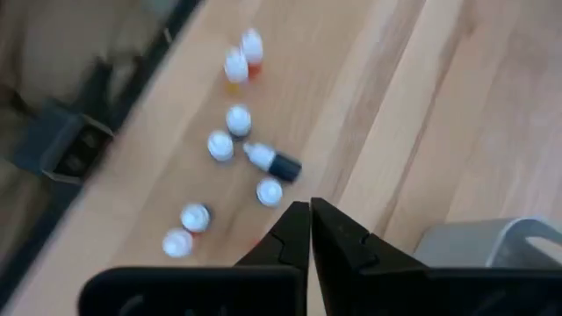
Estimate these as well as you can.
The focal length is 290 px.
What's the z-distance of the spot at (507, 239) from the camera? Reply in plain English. The depth is 6.8 inches.
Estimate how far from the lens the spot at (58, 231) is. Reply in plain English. 8.2 inches.
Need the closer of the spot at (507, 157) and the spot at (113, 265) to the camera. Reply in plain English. I'd say the spot at (113, 265).
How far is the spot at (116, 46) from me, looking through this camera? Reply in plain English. Estimated at 9.4 inches.
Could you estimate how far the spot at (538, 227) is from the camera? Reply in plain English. It's about 6.9 inches away.
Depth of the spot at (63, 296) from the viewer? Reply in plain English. I'd estimate 8.0 inches.
